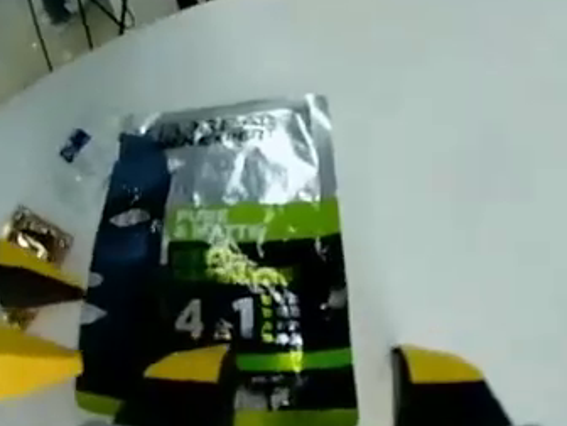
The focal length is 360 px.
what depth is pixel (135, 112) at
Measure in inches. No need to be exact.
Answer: 8
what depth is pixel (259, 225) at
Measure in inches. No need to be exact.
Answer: 6
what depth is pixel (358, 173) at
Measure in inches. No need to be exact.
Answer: 6
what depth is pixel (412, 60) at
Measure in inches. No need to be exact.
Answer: 8
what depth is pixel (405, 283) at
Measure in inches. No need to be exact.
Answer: 5
